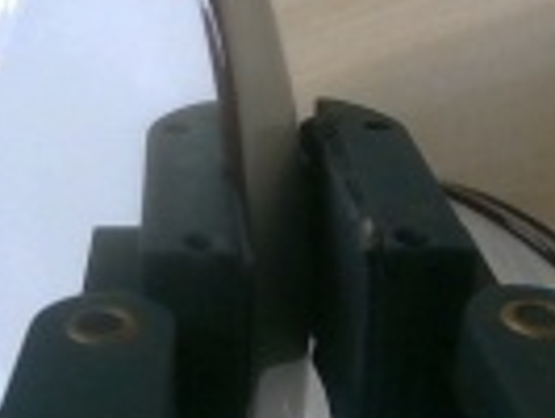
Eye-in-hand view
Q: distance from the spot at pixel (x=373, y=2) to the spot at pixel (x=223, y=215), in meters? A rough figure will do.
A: 0.18 m
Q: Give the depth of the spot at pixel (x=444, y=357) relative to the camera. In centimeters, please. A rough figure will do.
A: 8 cm
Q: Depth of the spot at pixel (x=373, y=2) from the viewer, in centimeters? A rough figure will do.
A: 25 cm
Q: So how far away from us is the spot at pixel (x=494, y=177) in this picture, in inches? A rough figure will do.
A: 8 in
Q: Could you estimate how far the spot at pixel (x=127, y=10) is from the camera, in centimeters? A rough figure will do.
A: 17 cm
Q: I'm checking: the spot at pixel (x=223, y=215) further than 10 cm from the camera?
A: nope
